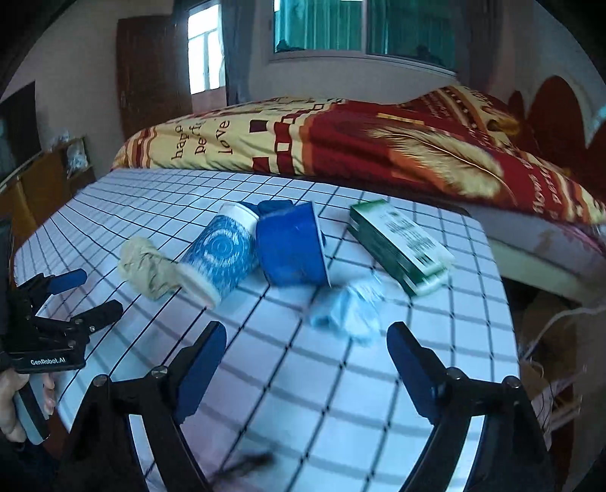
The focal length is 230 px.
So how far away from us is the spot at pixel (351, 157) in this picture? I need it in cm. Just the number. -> 41.6
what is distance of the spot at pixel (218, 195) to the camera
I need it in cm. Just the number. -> 39.4
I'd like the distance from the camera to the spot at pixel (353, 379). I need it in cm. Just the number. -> 15.4
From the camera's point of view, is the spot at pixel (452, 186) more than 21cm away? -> Yes
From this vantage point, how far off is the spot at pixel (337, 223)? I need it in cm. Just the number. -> 31.1
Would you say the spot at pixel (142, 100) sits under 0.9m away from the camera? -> No
